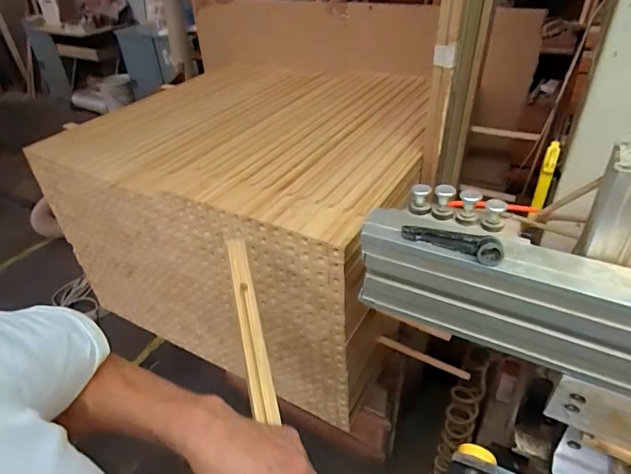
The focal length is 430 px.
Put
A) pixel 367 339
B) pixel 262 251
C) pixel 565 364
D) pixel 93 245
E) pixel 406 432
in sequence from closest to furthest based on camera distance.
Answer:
1. pixel 565 364
2. pixel 262 251
3. pixel 367 339
4. pixel 93 245
5. pixel 406 432

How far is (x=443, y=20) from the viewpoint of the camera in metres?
0.63

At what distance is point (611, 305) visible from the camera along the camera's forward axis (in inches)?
13.60

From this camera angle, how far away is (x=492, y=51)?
1012 mm

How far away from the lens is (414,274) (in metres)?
0.43

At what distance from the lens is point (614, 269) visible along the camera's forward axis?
370mm

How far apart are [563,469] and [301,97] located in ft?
3.20

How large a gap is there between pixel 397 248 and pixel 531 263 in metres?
0.12

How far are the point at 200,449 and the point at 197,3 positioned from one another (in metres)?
1.80

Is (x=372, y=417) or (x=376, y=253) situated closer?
(x=376, y=253)

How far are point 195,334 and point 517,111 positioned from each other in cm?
104.8

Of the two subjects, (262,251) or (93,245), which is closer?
(262,251)

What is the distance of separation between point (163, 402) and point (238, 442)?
0.244ft

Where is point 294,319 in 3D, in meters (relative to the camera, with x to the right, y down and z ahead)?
(-0.036, 0.141, 0.738)

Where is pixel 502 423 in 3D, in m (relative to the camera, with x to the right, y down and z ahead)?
(0.427, 0.426, 0.984)

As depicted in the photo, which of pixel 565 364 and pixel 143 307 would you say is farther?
pixel 143 307

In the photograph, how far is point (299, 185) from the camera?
710 millimetres

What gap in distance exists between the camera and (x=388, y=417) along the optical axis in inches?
50.98

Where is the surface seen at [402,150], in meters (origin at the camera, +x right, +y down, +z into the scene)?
(0.163, -0.162, 0.811)

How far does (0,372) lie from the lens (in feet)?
0.86

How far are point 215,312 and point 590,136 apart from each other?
747mm

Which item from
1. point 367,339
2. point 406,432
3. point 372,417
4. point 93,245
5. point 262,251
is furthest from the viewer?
point 406,432

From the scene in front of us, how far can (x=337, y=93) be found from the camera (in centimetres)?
112.6
